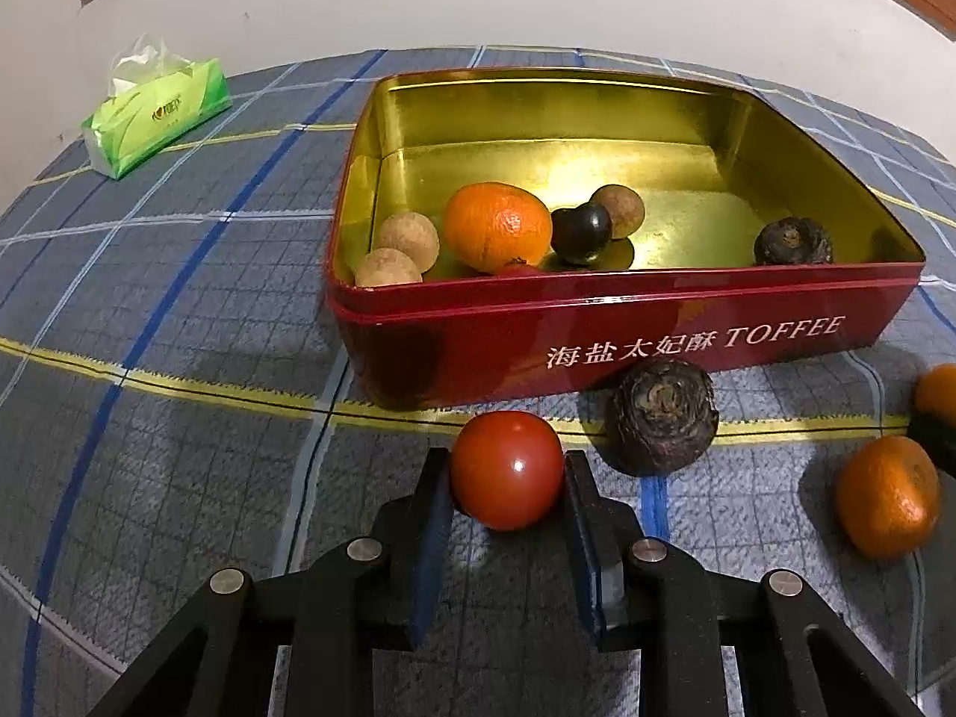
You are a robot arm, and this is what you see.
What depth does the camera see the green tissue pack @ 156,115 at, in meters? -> Around 0.268 m
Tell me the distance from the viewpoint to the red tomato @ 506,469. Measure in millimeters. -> Around 103 mm
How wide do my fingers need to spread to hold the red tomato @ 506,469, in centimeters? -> Around 2.8 cm
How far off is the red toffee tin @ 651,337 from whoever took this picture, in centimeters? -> Around 13.3 cm
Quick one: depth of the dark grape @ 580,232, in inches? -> Around 6.9 in
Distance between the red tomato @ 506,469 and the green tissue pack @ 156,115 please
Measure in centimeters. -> Around 40.2 cm
